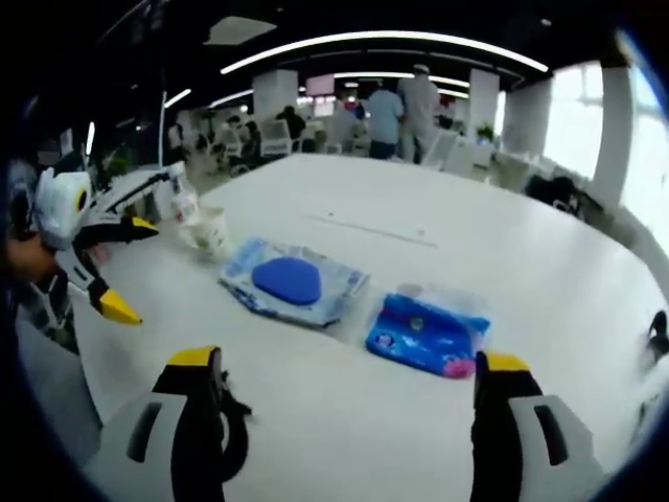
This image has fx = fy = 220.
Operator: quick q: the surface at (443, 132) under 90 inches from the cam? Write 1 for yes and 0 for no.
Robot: 1
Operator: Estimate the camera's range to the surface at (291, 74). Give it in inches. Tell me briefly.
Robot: That's 146.9 inches.
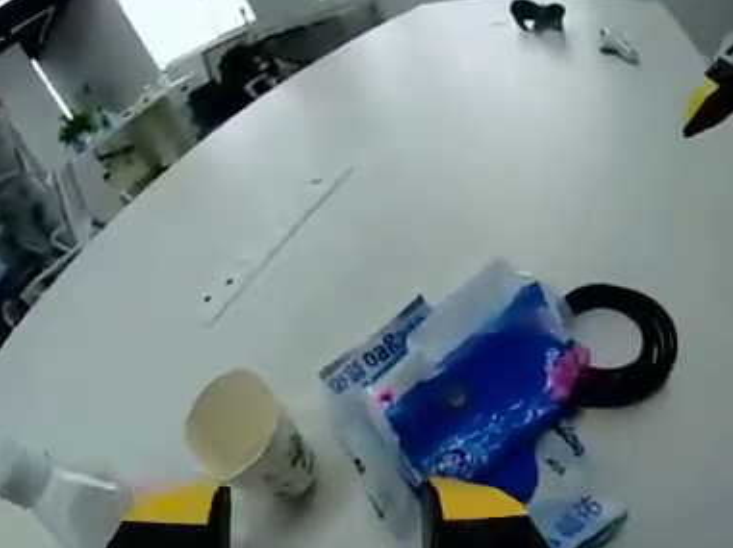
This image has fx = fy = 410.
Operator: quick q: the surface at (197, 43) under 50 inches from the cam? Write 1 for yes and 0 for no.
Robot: 0
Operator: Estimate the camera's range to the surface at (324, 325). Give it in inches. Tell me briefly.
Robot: That's 14.4 inches.
